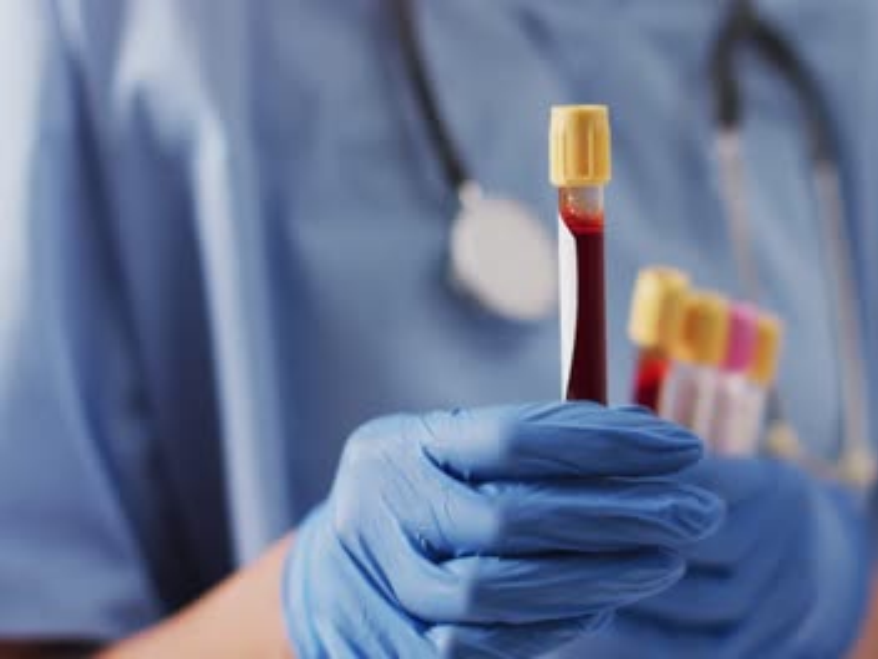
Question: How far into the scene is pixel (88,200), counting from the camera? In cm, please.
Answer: 68.1 centimetres

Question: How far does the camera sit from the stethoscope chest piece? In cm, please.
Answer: 71.9 centimetres

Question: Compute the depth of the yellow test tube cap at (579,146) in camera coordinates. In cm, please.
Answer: 50.2 centimetres

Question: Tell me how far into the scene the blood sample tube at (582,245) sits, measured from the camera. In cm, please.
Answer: 51.5 centimetres

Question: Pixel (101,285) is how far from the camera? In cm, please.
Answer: 68.3 centimetres

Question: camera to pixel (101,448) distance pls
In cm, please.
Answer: 67.7 centimetres

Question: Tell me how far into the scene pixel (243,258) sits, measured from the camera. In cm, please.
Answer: 67.8 centimetres

